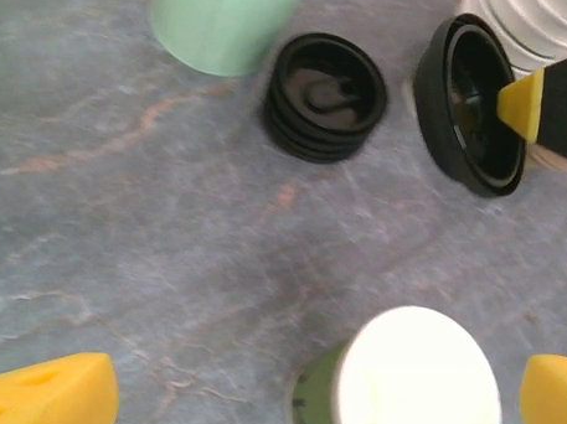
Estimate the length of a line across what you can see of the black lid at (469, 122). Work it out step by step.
Physical size: about 8.1 cm
Opposite edges: (452, 18), (482, 196)
Apparent size = sqrt((482 - 452)^2 + (196 - 18)^2) = 181 px
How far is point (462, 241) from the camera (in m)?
0.420
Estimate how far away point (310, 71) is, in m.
0.372
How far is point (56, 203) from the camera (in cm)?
30.3
